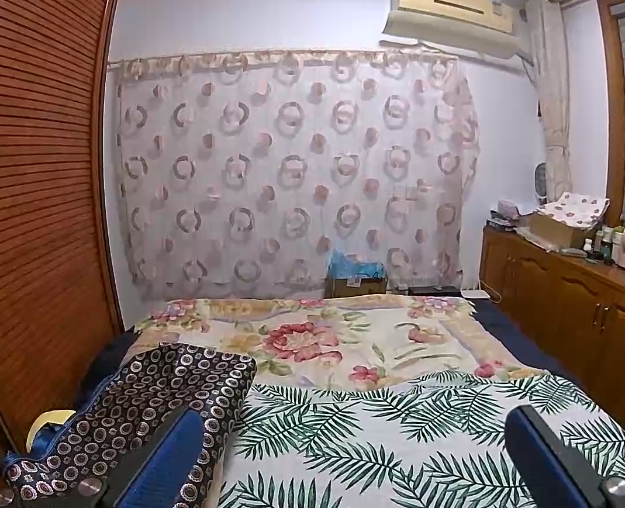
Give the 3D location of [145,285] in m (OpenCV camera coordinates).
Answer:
(-1.072, 0.167, 2.133)

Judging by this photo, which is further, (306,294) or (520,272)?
(306,294)

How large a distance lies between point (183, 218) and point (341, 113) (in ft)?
3.605

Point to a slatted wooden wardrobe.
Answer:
(11,209)

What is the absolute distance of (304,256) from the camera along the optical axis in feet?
7.080

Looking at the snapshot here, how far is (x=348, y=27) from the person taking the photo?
6.112ft

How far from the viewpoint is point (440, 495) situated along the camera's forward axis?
0.924 ft

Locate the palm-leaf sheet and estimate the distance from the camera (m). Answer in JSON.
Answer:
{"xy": [362, 502], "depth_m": 0.283}

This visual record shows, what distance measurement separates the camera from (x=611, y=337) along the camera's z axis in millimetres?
1090

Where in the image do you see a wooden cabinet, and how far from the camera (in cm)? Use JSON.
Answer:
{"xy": [596, 315], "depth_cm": 119.5}

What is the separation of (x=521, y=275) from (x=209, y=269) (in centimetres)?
182.1

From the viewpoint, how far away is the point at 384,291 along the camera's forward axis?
192.4 centimetres

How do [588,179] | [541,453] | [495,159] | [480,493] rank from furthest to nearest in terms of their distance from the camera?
[495,159]
[588,179]
[480,493]
[541,453]

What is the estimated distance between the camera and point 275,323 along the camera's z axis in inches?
50.49

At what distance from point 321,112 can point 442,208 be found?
0.927m

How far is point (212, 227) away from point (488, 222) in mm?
1723

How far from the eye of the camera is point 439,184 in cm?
208.6

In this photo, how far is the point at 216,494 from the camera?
29.2cm

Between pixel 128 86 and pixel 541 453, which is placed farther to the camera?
pixel 128 86

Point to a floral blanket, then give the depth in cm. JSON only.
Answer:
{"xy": [333, 339], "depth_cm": 115.7}

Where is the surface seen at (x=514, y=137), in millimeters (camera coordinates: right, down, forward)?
(1299, -828, 2053)
